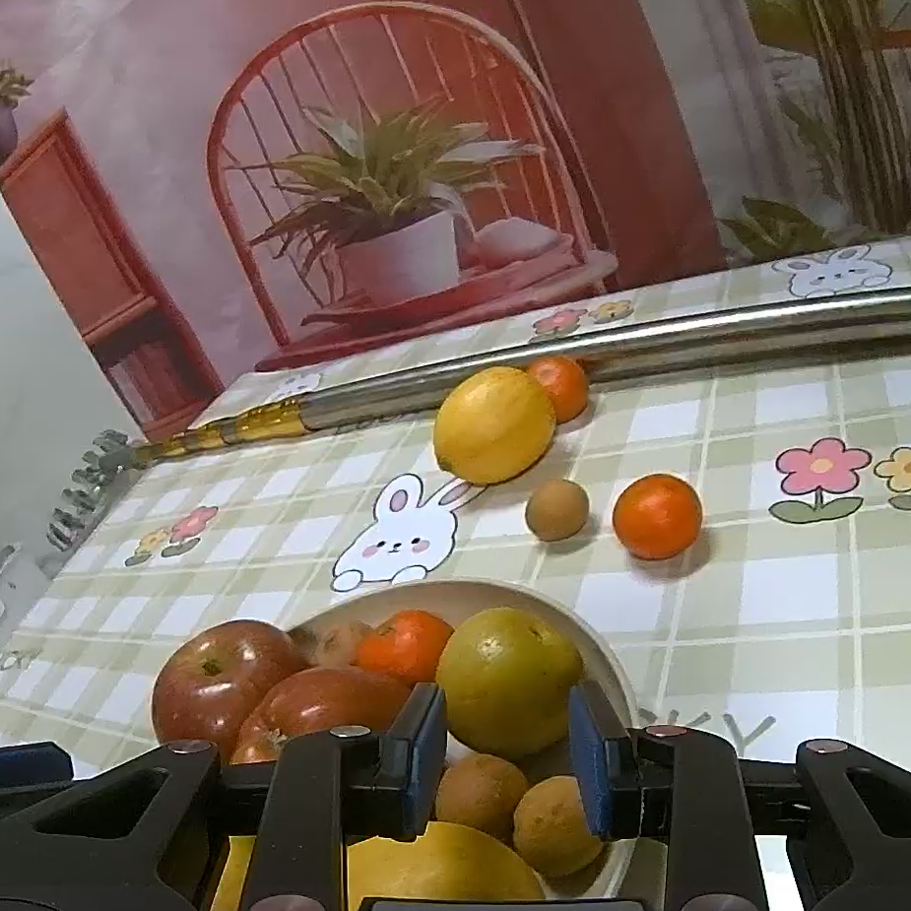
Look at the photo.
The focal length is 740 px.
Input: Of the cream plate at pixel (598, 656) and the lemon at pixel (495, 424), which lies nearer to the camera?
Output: cream plate
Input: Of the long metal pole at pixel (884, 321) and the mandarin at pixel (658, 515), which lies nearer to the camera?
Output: mandarin
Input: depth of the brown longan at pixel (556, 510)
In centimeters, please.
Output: 31.9
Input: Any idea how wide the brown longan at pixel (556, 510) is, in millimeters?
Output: 29
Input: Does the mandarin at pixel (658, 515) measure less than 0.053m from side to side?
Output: yep
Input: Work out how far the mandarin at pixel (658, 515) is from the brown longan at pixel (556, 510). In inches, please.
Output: 2.1
